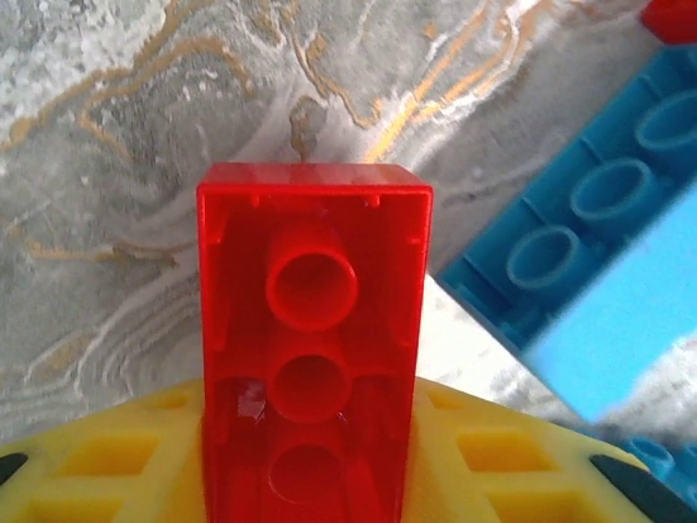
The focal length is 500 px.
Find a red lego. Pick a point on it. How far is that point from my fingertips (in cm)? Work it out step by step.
Where the fingertips would meet: at (305, 406), depth ≈ 9.3 cm
Red lego: at (313, 250), depth ≈ 6.9 cm
Forward = object depth - fingertip depth = 6.9 - 9.3 = -2.4 cm
Right of the fingertips ≈ 0.1 cm
Down from the fingertips ≈ -3.1 cm
Distance = √(forward² + right² + down²) = √((-2.4)² + 0.1² + (-3.1)²) = 3.9 cm
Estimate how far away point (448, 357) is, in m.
0.108
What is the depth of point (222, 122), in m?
0.088
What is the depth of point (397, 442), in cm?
7.5
